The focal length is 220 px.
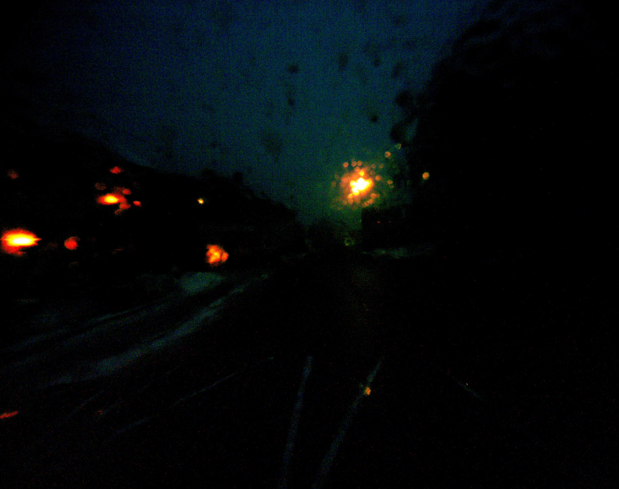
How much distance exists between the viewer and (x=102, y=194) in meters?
12.8

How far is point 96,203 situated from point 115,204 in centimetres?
151

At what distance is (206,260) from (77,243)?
6.40 m

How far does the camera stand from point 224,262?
17379 mm

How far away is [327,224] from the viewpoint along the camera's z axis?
68102mm

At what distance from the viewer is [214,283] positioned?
903cm

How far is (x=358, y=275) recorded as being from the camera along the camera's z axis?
1124cm

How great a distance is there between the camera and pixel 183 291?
8.14 meters

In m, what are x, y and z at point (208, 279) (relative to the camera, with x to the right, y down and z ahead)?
(-4.38, 1.40, 9.30)

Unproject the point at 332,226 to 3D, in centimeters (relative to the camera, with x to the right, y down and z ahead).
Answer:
(670, -638, 6764)

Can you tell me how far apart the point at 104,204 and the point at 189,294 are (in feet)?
34.2

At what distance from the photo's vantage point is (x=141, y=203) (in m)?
13.2

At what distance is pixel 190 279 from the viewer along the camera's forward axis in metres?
9.73

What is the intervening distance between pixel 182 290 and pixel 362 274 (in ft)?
27.2

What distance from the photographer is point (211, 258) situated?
53.2 ft

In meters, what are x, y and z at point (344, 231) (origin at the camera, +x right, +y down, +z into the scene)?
(11.47, -5.30, 73.69)
